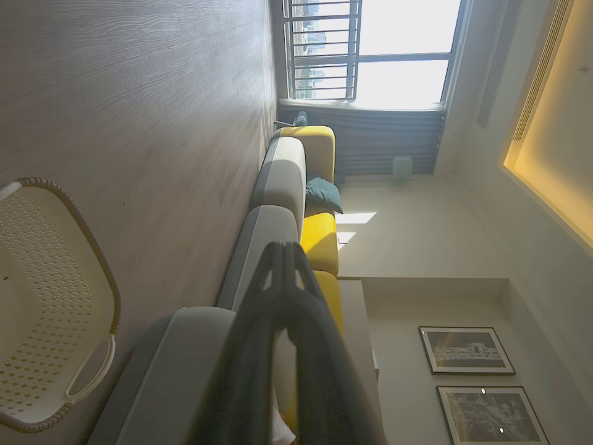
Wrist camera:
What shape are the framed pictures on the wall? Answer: The framed pictures are rectangular.
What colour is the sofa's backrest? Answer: The sofa's backrest is yellow.
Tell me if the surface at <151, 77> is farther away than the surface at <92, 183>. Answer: yes
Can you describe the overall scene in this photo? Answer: The photo shows a living room turned on its side, with a long sofa, a wooden floor and a bright window with a curtain beside it. Two framed pictures hang on the wall, and a perforated basket sits on the floor. A dark gripper reaches into the view from the edge of the photo.
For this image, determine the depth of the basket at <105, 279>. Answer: around 49 cm
